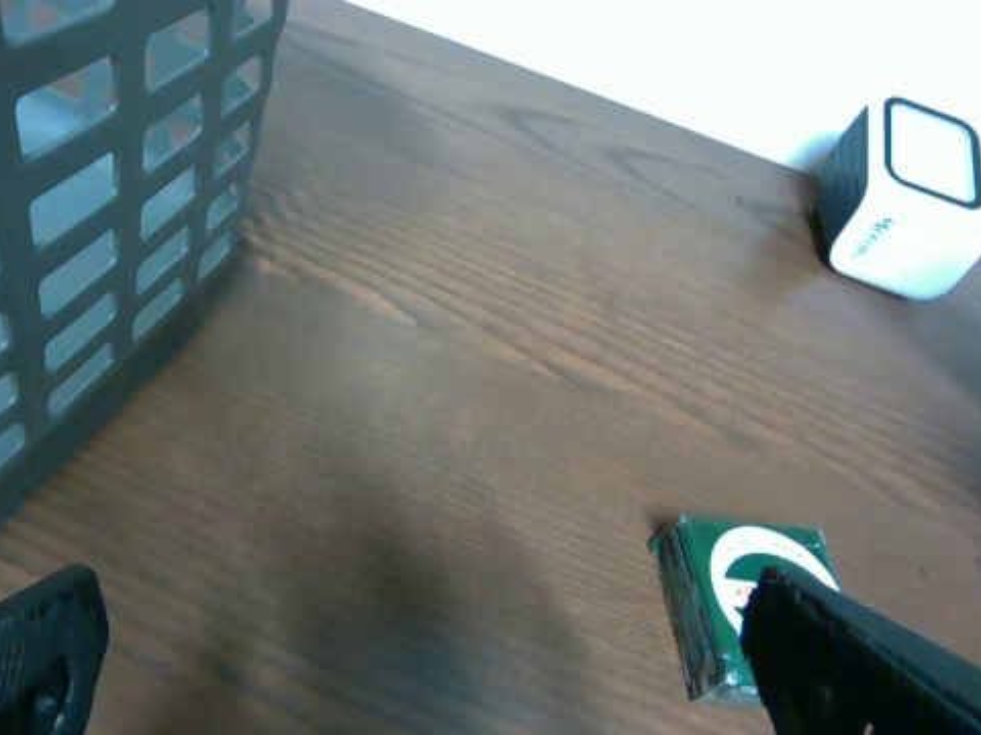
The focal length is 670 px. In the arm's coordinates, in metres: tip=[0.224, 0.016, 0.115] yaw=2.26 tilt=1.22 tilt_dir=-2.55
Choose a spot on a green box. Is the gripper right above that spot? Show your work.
Green box: at (714, 552)
Going straight down, the gripper lands: below the picture
Offset right in the picture ≈ 0.140 m
Offset up in the picture ≈ 0.077 m
Picture right, in the arm's axes = (cos(yaw), sin(yaw)) = (cos(2.26), sin(2.26)) = (-0.636, 0.772)
Picture up, in the arm's axes = (-sin(yaw), cos(yaw)) = (-0.772, -0.636)
Move = offset right × picture right + offset up × picture up = 0.140 × (-0.636, 0.772) + 0.077 × (-0.772, -0.636) = (-0.148, 0.059) m
Target = tip + move = (0.224, 0.016) + (-0.148, 0.059) = (0.076, 0.075) m
Length of the move = √((-0.148)² + 0.059²) = 0.159 m
Lined up (within 0.02 m)? 0.159 ≥ 0.02, so no
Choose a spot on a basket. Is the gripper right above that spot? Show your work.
Basket: at (11, 139)
Going straight down, the gripper lands: below the picture
Offset right in the picture ≈ -0.081 m
Offset up in the picture ≈ 0.070 m
Picture right, in the arm's axes = (cos(yaw), sin(yaw)) = (cos(2.26), sin(2.26)) = (-0.636, 0.772)
Picture up, in the arm's axes = (-sin(yaw), cos(yaw)) = (-0.772, -0.636)
Move = offset right × picture right + offset up × picture up = -0.081 × (-0.636, 0.772) + 0.070 × (-0.772, -0.636) = (-0.003, -0.107) m
Target = tip + move = (0.224, 0.016) + (-0.003, -0.107) = (0.221, -0.091) m
Length of the move = √((-0.003)² + (-0.107)²) = 0.107 m
Lined up (within 0.02 m)? 0.107 ≥ 0.02, so no
